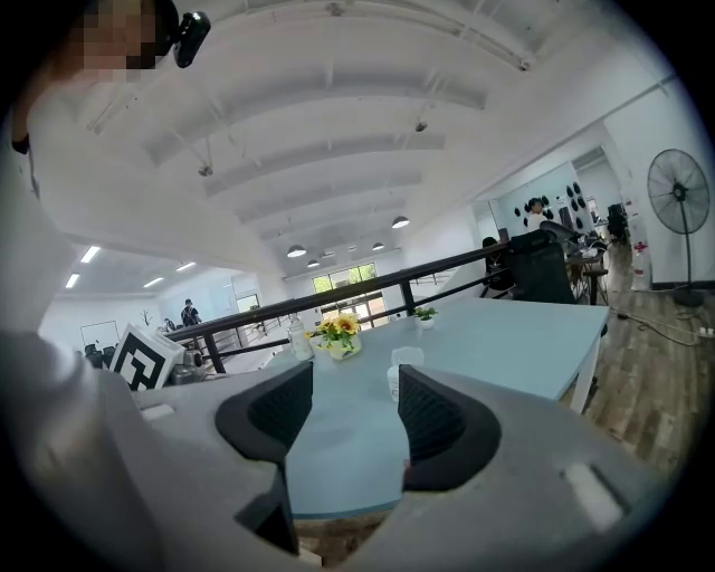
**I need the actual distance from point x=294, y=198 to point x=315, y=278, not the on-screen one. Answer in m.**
about 3.53 metres

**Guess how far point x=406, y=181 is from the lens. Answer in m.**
about 4.28 metres

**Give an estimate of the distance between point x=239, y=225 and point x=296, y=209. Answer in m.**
about 1.75 metres

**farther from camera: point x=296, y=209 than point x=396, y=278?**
yep

